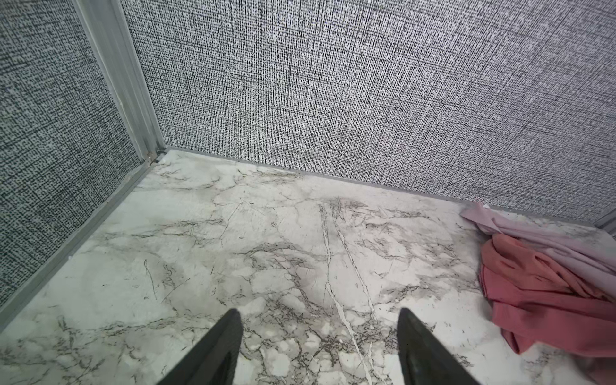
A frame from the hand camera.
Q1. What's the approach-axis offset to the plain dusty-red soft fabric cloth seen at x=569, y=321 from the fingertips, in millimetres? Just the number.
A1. 137

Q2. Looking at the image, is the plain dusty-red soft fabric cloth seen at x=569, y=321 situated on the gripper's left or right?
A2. right

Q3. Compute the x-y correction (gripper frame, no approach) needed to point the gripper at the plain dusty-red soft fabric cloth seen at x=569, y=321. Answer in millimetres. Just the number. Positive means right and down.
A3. (370, 202)

